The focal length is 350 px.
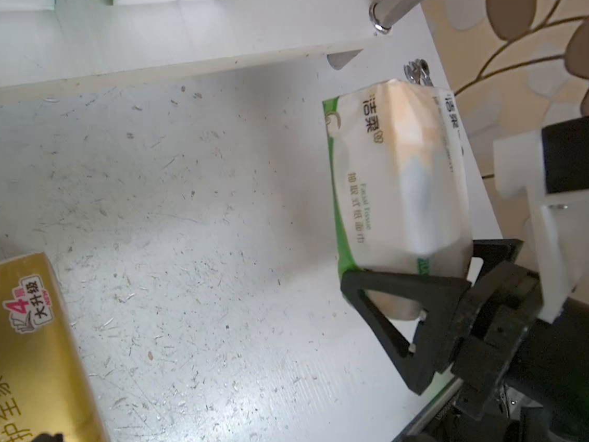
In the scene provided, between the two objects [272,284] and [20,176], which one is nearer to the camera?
[20,176]

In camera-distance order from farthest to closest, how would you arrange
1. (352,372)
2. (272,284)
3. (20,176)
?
(352,372)
(272,284)
(20,176)

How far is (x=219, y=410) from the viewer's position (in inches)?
10.49

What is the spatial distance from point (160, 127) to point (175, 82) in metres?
0.044

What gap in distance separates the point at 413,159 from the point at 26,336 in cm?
22.4

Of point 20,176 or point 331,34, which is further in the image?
point 331,34

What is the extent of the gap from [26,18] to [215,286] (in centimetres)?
20.9

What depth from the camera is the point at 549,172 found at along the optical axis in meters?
0.197

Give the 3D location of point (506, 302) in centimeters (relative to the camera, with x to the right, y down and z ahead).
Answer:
(10.5, 4.0, 19.6)

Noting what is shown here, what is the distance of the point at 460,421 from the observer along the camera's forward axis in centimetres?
39.4

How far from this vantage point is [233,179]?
323mm

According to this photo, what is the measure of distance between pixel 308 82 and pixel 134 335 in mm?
306

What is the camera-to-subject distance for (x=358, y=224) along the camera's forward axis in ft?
0.767

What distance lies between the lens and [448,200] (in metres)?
0.234

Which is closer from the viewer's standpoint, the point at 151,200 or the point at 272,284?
the point at 151,200

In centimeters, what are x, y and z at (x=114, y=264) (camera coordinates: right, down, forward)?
(-13.6, 3.0, 24.3)

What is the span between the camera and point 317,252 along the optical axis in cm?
36.5

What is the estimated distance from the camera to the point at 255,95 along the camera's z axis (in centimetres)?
35.9

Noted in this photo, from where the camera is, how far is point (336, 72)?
0.439 metres

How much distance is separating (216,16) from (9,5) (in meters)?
0.135

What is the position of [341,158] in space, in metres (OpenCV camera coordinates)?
(0.027, -0.036, 0.235)

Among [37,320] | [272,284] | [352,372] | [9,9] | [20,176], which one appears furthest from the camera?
[352,372]

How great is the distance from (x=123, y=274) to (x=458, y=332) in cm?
21.9
